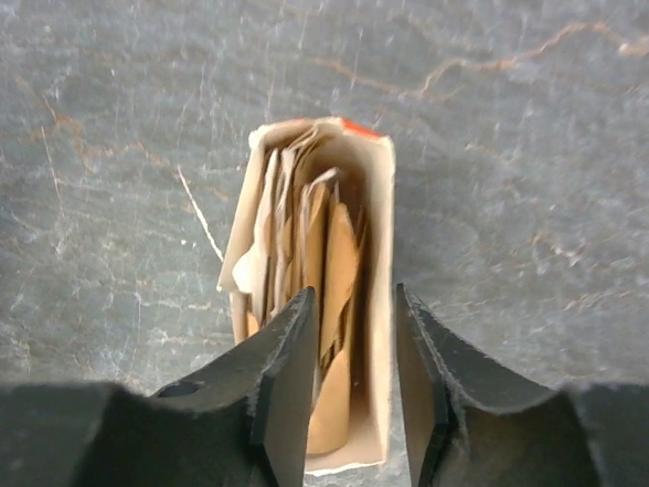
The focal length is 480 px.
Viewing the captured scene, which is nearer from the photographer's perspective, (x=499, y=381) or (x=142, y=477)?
(x=142, y=477)

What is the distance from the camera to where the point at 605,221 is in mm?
330

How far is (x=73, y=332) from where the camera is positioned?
0.313 meters

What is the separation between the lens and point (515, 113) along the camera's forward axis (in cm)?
33.3

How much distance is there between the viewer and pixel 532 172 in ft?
1.083

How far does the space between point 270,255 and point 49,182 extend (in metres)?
0.204

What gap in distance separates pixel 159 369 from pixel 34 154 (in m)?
0.160

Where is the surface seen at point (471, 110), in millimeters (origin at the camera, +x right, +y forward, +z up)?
(105, 332, 94)

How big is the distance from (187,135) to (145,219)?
62 mm

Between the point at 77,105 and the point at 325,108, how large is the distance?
161 millimetres

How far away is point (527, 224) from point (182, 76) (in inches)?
10.13

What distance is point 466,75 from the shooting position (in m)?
0.333

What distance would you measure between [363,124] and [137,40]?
0.161 meters

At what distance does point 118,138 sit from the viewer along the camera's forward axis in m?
0.322

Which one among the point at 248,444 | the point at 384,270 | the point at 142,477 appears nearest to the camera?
the point at 142,477

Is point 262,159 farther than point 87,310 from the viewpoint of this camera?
No

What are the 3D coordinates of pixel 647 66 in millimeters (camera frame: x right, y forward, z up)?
(243, 339, 133)

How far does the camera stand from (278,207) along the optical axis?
7.60 inches

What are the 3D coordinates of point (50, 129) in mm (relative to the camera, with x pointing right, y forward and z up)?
(-177, 321, 74)

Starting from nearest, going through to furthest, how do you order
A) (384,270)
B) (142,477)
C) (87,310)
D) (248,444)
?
1. (142,477)
2. (248,444)
3. (384,270)
4. (87,310)

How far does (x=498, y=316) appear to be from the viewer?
1.058ft

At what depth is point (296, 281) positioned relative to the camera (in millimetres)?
198
